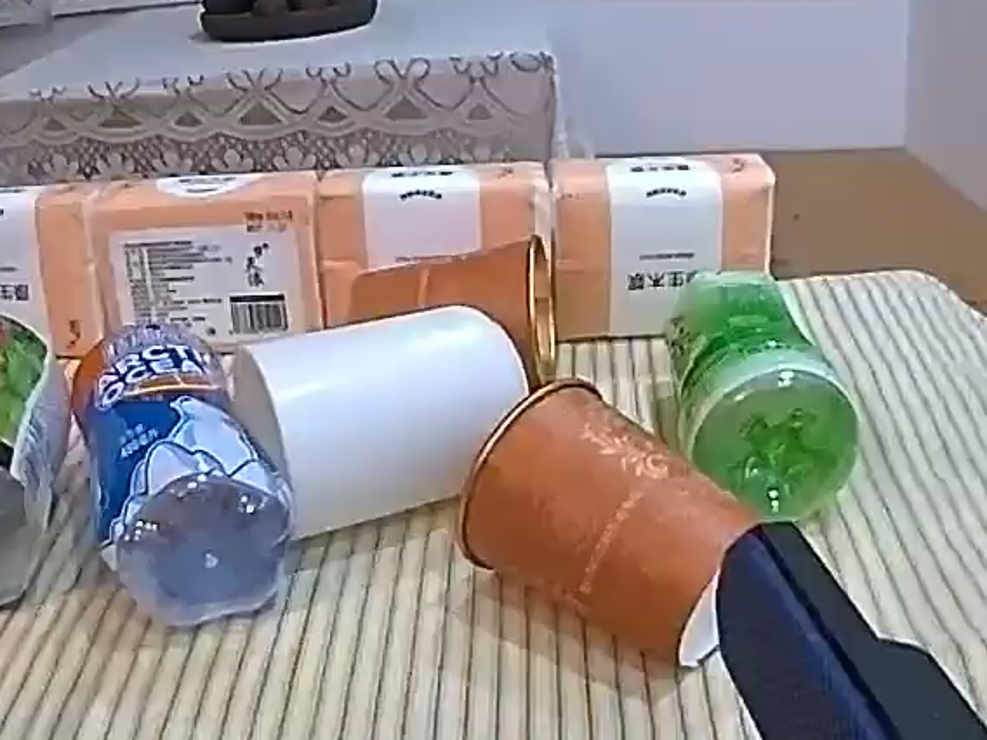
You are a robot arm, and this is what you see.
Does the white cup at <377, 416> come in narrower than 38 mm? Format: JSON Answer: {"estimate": false}
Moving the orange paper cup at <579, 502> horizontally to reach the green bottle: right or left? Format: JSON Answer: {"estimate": "right"}
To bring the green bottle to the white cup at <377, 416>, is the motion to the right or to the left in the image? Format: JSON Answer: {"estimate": "left"}
